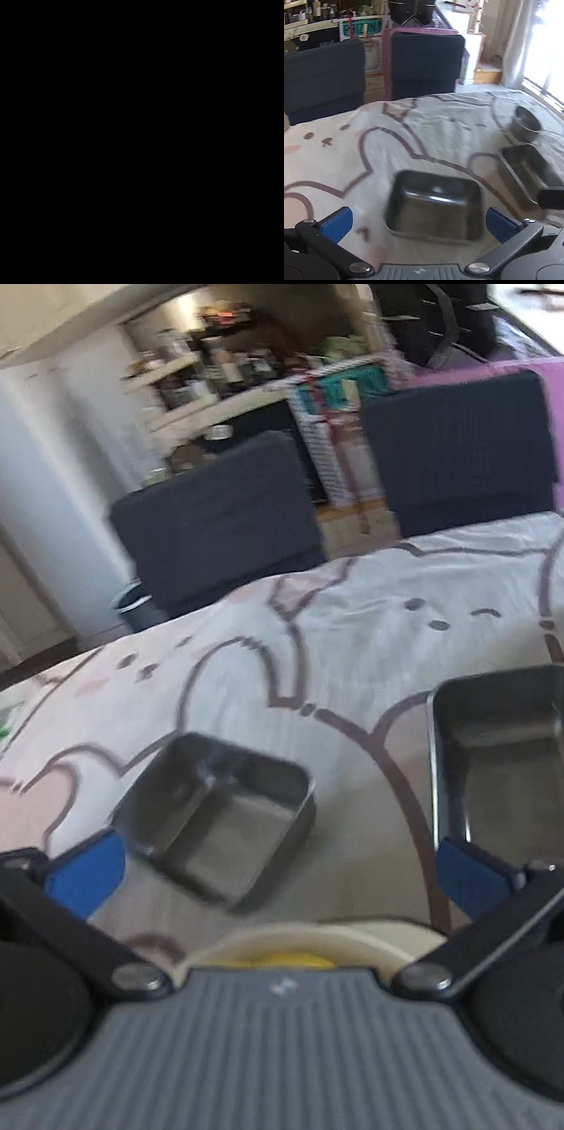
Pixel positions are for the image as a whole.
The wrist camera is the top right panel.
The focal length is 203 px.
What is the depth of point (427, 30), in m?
1.56
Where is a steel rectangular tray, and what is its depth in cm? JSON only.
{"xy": [434, 202], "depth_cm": 32.3}
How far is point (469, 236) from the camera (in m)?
0.28
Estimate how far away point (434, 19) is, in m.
1.66
